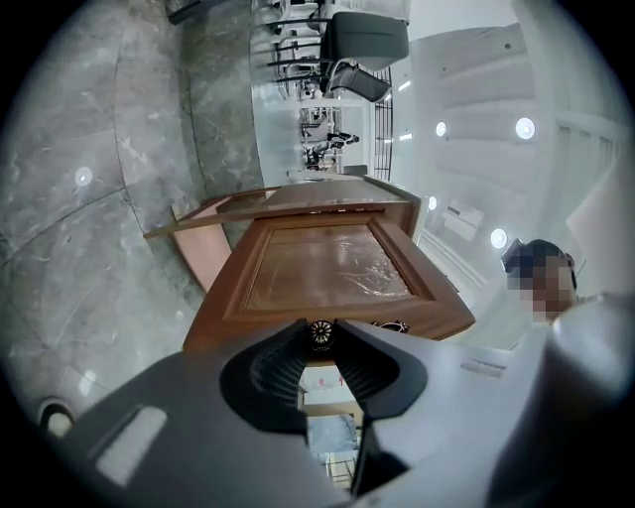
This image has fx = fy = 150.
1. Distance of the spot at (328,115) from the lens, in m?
Around 4.357 m
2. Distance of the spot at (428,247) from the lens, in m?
Around 5.070 m
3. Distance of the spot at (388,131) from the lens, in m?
Around 4.803 m
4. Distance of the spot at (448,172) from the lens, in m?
Around 4.284 m
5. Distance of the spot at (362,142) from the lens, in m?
Around 5.203 m
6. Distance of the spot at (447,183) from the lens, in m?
Around 4.470 m
